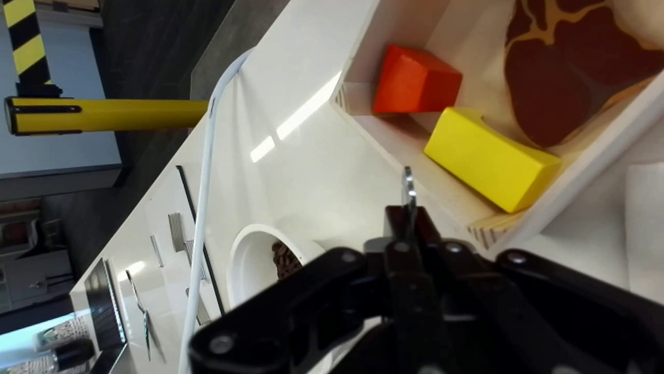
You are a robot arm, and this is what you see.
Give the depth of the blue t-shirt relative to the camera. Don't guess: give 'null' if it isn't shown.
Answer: null
Locate a white bowl and estimate the distance from the camera (centimetres). Don't guess: give 'null' if it isn't shown.
Answer: (240, 255), 34.3 cm
